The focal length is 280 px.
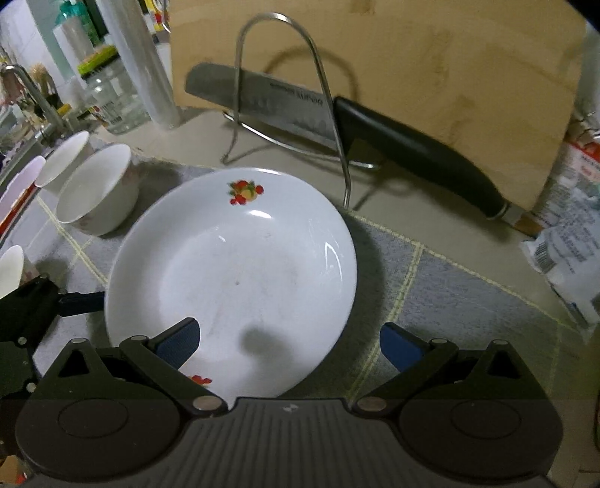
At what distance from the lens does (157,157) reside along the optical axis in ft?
0.998

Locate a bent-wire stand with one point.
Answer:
(300, 75)

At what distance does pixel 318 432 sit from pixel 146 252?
20.5 centimetres

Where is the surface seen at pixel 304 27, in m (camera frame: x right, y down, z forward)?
(0.010, -0.162, 0.148)

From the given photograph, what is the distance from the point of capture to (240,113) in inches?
8.81

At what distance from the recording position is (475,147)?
0.460 ft

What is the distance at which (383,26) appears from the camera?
0.124 m

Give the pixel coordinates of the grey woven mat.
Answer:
[431, 300]

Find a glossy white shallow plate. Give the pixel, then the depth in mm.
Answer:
(240, 278), 199 mm

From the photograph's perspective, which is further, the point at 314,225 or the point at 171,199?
the point at 171,199

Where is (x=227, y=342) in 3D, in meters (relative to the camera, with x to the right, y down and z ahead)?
(-0.042, 0.057, 0.175)

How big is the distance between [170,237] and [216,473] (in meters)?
0.209

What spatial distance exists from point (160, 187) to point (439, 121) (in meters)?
0.266

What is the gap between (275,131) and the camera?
0.959ft

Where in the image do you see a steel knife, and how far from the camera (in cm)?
(341,122), 16.8 cm

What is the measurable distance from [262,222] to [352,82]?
126mm

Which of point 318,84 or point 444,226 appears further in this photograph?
point 444,226

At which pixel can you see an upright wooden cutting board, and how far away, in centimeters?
(413, 56), 12.8 centimeters

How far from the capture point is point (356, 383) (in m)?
0.153

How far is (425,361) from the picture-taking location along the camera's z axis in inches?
2.82

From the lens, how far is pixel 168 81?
28.9cm

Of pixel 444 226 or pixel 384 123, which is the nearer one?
pixel 384 123
